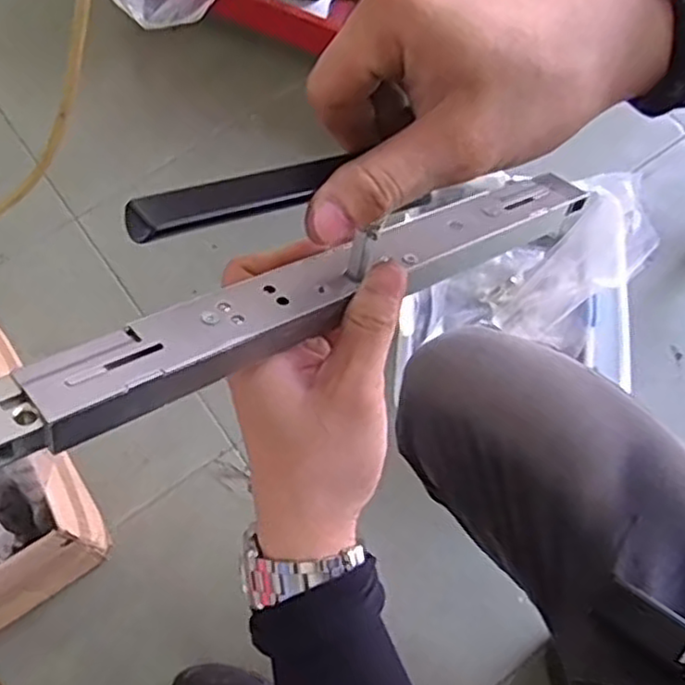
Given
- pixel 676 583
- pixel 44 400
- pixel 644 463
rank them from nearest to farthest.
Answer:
pixel 44 400 < pixel 676 583 < pixel 644 463

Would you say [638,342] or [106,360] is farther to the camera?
[638,342]

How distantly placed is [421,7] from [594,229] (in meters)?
0.791

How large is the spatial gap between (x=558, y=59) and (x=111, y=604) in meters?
0.824

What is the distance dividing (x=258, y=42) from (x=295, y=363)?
87.6 centimetres

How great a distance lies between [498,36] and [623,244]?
75.6 cm

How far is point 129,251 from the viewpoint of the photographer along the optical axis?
39.84 inches

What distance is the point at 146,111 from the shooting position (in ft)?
3.662

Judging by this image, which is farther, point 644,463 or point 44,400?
point 644,463

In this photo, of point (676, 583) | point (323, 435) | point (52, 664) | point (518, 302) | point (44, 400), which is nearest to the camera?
point (44, 400)

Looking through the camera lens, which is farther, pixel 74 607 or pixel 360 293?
pixel 74 607

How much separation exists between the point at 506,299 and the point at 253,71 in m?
0.512

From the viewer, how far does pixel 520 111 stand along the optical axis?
25.4 cm

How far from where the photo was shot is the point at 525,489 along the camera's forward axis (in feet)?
1.910

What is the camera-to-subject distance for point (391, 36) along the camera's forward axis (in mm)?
251

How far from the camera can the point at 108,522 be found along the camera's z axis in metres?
0.885

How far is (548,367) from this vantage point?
0.634m

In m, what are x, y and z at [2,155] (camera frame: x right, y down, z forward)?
(-0.505, -0.276, 1.035)

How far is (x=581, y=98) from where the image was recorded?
0.258 meters

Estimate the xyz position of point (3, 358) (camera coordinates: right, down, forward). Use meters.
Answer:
(-0.377, 0.018, 0.770)

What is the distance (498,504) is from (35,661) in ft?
1.922

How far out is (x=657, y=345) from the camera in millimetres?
1002

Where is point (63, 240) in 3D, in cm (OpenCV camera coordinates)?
(-39.9, -14.6, 99.9)
